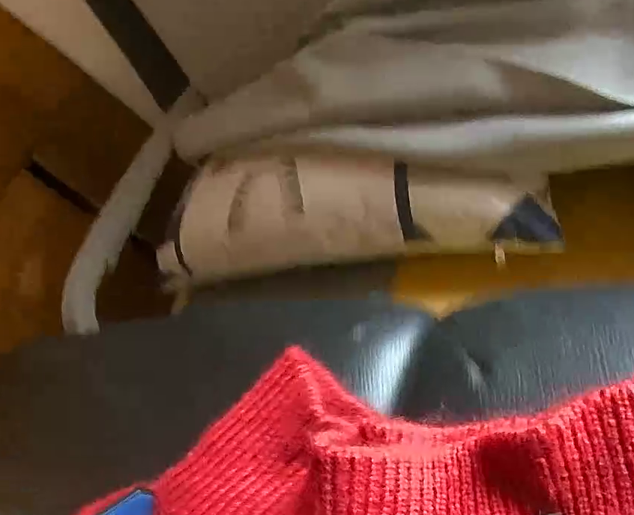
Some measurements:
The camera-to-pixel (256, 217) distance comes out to 0.509 meters.
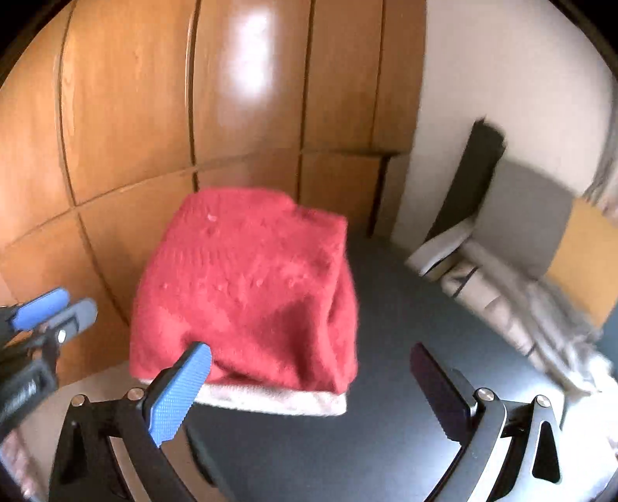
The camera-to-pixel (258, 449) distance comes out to 0.187 meters.
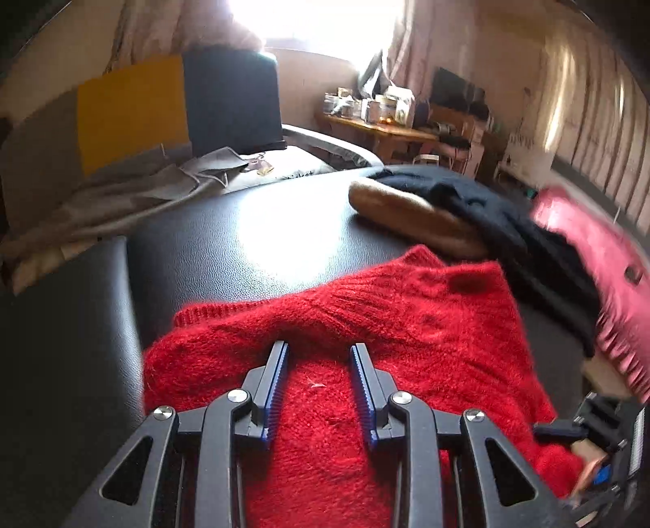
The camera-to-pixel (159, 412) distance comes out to 0.063 meters.
